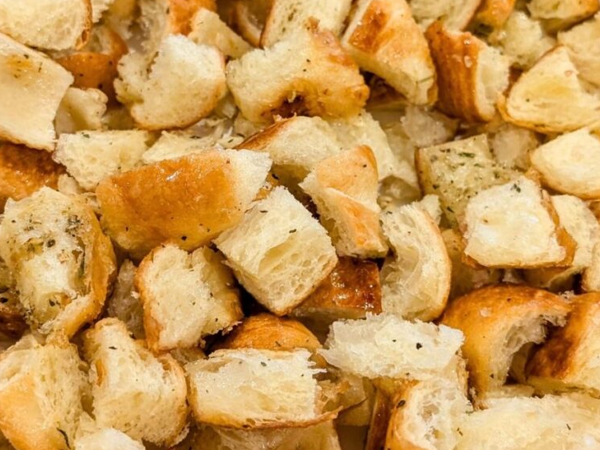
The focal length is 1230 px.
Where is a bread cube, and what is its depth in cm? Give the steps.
Location: (278, 250)
Edges: (260, 202), (296, 303)
Size in the image = sqrt((296 - 260)^2 + (303 - 202)^2) = 107 px
True size ≈ 2.7 cm
Depth = focal length * true size / size in the image = 1230 * 2.7 / 107 = 31.0 cm
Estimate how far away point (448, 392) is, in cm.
30.2
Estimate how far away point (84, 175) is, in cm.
32.5
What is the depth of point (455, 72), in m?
0.342
